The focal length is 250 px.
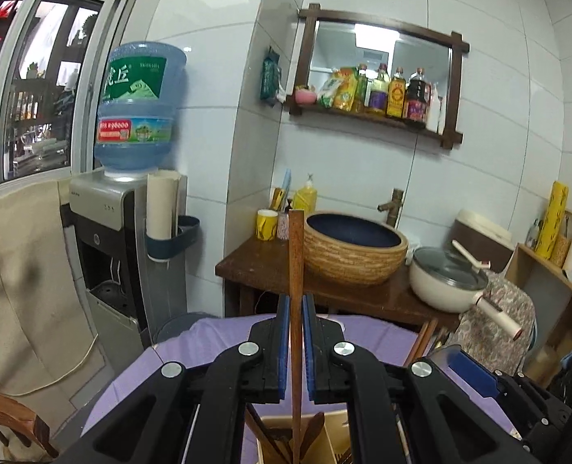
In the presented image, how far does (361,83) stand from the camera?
819 mm

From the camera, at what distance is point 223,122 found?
0.686m

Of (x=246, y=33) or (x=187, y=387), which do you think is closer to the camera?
(x=187, y=387)

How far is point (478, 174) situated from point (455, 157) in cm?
14.2

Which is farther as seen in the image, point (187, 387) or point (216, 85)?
point (216, 85)

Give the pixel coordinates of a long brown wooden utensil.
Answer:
[296,271]

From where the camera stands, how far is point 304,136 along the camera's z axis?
1024mm

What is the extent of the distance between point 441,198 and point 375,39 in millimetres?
771

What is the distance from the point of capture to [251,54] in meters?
0.618

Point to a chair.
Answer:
(8, 418)

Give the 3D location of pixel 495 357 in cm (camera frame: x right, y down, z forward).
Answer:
(73.4, 44.1, 56.0)

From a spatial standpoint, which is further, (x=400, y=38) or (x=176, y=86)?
(x=400, y=38)

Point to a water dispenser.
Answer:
(114,271)

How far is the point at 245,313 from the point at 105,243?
1.680 feet

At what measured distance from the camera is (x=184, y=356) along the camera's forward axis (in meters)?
0.388

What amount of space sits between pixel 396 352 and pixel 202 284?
27.58 inches

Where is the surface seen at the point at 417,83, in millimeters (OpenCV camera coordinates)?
(495, -574, 733)

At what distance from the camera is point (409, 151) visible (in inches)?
36.15

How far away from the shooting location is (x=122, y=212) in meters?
0.526

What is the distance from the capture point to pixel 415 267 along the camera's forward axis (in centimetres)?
68.3
